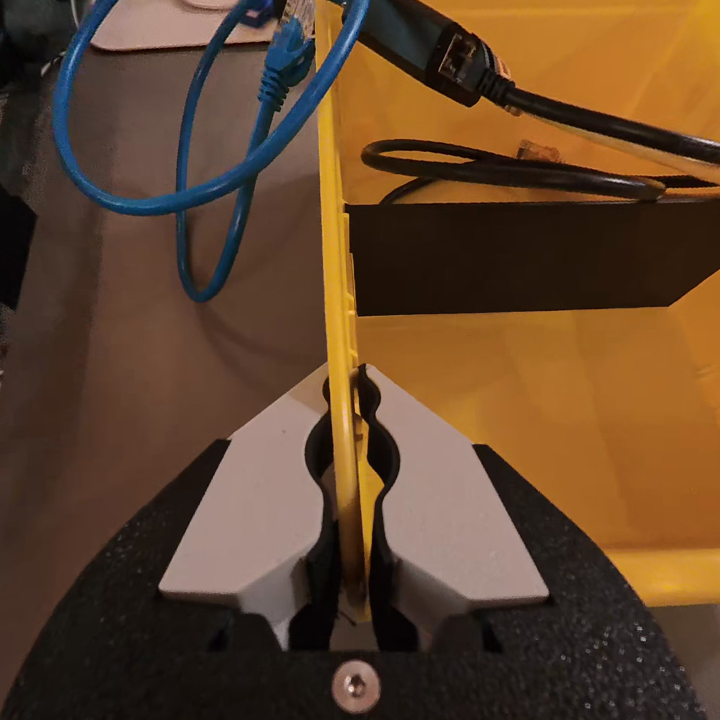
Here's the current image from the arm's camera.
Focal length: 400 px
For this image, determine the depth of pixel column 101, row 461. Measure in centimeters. 19.8 cm.
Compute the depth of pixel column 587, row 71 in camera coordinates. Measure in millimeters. 265 mm.
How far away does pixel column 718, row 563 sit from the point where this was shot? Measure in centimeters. 12.8 cm.
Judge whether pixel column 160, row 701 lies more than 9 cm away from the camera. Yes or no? No.
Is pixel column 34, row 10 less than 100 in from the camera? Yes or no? Yes.
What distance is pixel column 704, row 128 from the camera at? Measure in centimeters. 23.6 cm.
